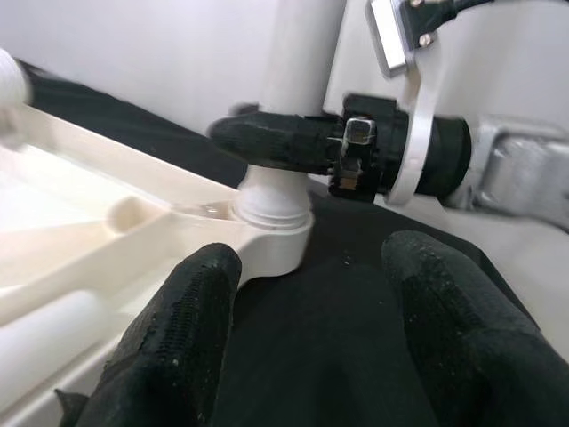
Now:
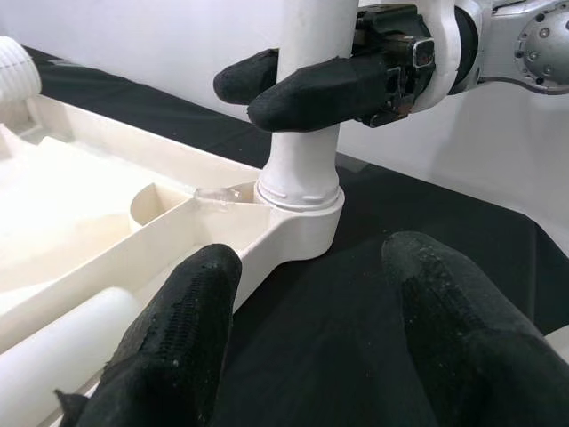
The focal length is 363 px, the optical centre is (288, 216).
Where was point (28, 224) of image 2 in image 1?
[3, 228]
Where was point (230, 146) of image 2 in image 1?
[208, 166]
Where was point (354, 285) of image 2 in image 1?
[318, 301]
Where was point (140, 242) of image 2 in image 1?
[117, 249]
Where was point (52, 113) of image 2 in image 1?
[37, 123]
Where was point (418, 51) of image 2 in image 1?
moved
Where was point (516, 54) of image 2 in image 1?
moved
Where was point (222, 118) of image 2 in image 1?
[202, 140]
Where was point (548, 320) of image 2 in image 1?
hidden
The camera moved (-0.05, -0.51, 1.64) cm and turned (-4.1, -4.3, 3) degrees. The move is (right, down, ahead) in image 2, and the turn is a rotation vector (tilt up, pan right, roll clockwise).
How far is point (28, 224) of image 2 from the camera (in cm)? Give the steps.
Match in image 1: (3, 228)
Lens distortion: small
With the camera's turn undone = (3, 228) rotated by (4.1, 4.3, -3) degrees = (45, 215)
Parallax in x = 45 - 28 = 17 px
Pixels from centre = 45 - 288 = -243 px
Depth = (focal length * move right - pixels from centre * move ahead) / parallax = (363 * (-0.05) - (-243) * 1.64) / 17 = (-18.15 - (-398.52)) / 17 = 380.37 / 17 = 22.4 cm
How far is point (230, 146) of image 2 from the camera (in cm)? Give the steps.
Match in image 1: (208, 166)
Lens distortion: small
With the camera's turn undone = (208, 166) rotated by (4.1, 4.3, -3) degrees = (232, 144)
Parallax in x = 232 - 230 = 2 px, too small to triangulate
Depth by eye: about 37.8 cm
